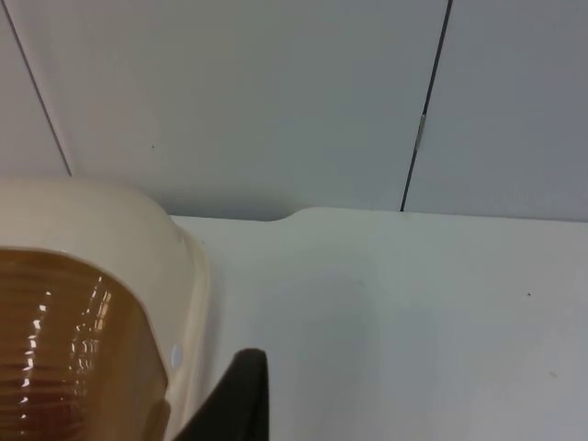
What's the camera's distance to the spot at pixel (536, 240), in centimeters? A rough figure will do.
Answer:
64
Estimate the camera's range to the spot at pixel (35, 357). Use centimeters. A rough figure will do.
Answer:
29
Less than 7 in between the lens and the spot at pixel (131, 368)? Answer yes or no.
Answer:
no
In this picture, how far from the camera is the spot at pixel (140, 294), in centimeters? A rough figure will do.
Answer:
32
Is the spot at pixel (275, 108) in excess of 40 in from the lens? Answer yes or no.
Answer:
no
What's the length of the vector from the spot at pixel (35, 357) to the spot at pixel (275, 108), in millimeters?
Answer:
354
